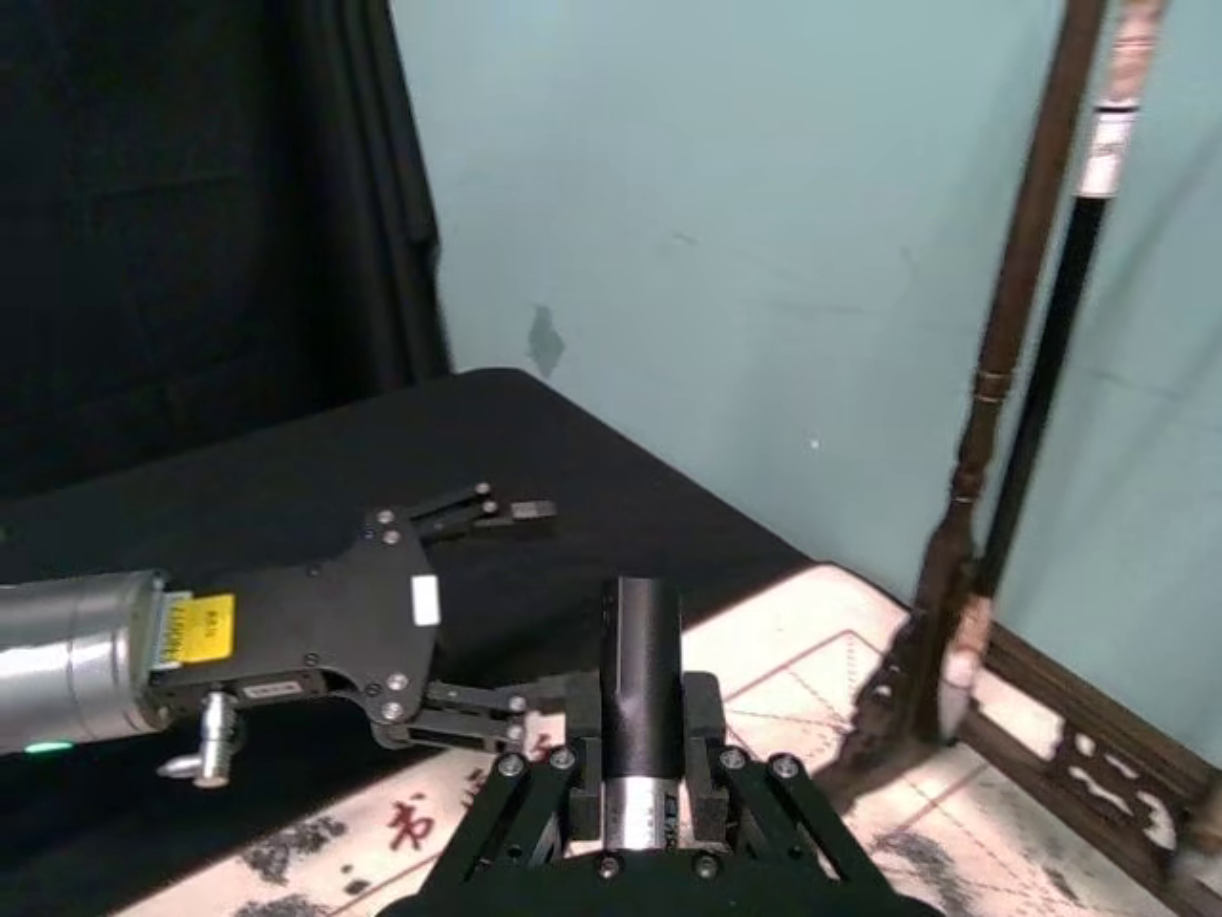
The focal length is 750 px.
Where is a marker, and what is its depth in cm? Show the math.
Pixel: (644, 660)
Edge pixels: (602, 714), (682, 714)
Apparent span = 682 - 602 = 80 px
Physical span ≈ 1.7 cm
Distance from the camera = focal length * physical span / apparent span = 750 * 1.7 / 80 = 15.9 cm
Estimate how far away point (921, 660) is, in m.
0.302
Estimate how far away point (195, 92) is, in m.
0.709
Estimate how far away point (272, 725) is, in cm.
39.1
